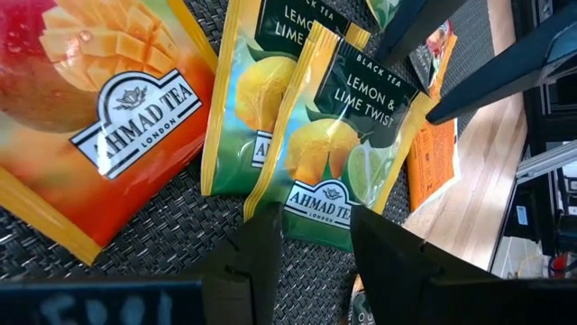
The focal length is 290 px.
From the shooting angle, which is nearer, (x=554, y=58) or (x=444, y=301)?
(x=444, y=301)

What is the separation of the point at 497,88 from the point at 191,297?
0.107 m

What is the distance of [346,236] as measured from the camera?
0.120 metres

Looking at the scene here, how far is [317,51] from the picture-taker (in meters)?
0.101

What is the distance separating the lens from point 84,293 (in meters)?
0.035

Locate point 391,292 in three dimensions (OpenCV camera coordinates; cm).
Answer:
(2.6, 3.2, 7.4)

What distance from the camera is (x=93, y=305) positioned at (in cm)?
3.6

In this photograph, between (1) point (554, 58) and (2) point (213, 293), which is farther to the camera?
(1) point (554, 58)

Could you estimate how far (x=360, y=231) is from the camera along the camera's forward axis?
9.3cm

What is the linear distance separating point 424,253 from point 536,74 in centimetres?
6.6

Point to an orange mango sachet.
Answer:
(98, 117)

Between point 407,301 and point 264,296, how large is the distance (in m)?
0.036

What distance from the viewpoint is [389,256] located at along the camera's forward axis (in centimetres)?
7.4

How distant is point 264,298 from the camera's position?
7.9 centimetres

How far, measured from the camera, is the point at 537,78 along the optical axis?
0.087 m

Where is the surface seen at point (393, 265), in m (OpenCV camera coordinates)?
(0.025, 0.025, 0.072)

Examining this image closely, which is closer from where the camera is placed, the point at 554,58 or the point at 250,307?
the point at 250,307
